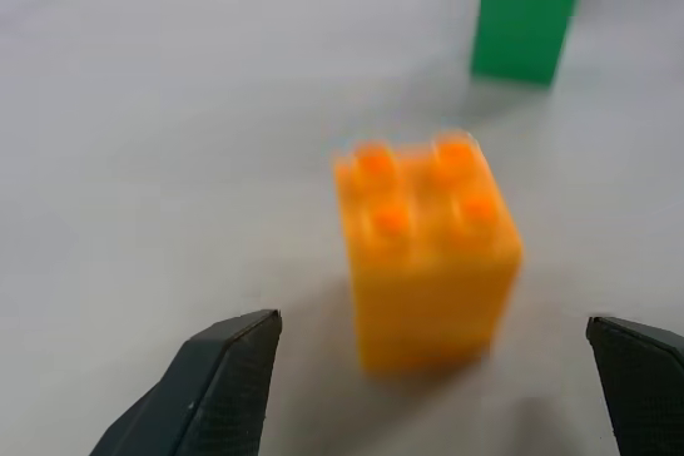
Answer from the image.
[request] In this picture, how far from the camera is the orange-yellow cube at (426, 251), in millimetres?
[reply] It's 90 millimetres away.
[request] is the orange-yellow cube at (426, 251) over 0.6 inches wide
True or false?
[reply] true
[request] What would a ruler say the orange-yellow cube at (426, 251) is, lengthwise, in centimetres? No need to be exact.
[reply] It's 5 centimetres long.
